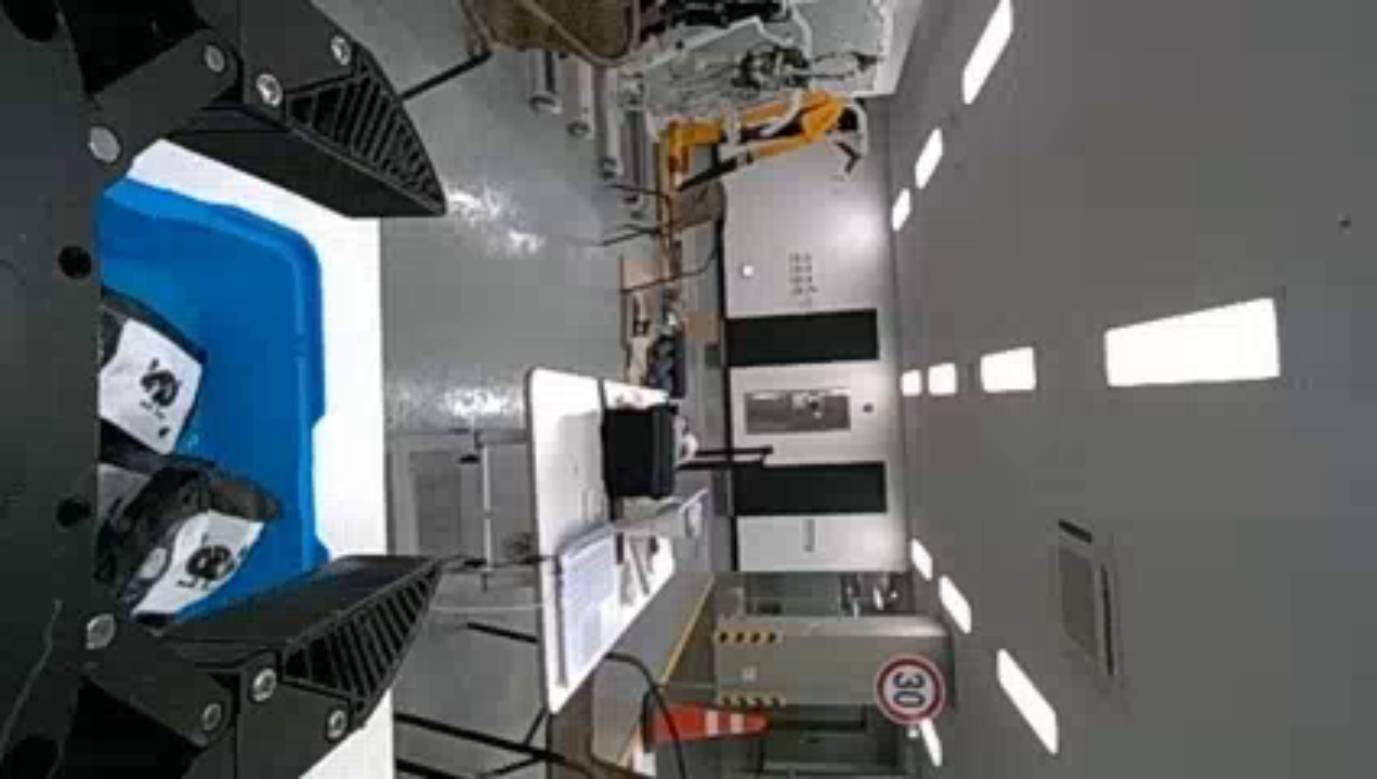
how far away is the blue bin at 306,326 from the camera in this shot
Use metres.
0.454 metres

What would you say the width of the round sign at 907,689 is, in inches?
17.9 inches

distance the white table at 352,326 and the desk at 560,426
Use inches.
28.4 inches

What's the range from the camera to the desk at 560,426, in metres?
1.332 metres

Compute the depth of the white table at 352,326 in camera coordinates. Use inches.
24.6 inches

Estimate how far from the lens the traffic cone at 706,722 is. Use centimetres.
482.1 centimetres

